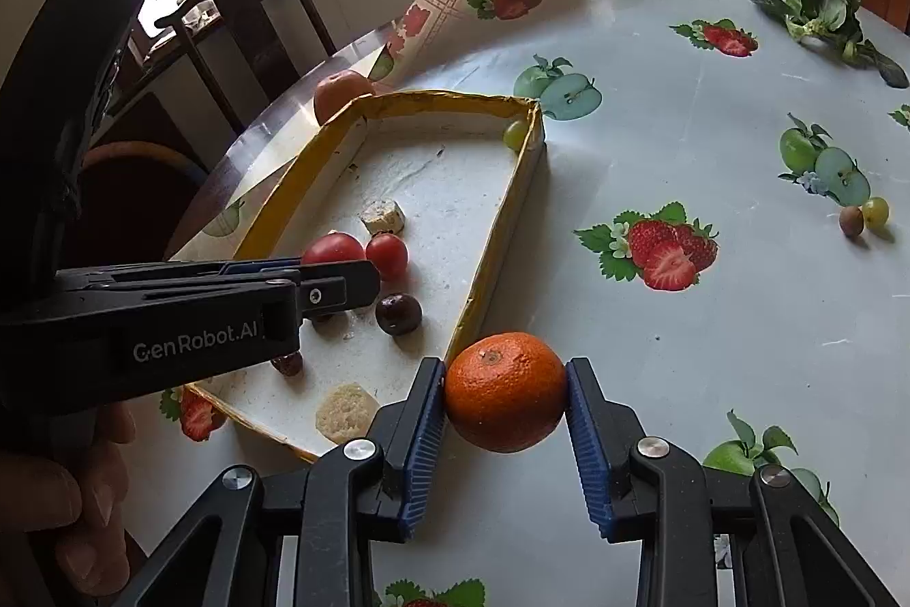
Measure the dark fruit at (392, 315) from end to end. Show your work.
Real span ≈ 2.8 cm
Edges: (376, 321), (420, 306)
Span in pixels = √((420 - 376)² + (321 - 306)²) = 46 px
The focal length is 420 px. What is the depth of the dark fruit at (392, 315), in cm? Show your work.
Depth = focal length × real span / span in pixels = 420 × 2.8 / 46 = 25.6 cm
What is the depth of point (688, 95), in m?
0.325
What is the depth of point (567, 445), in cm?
19.8
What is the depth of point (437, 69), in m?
0.434
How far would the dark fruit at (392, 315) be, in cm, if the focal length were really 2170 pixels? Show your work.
Depth = focal length × real span / span in pixels = 2170 × 2.8 / 46 = 132.1 cm
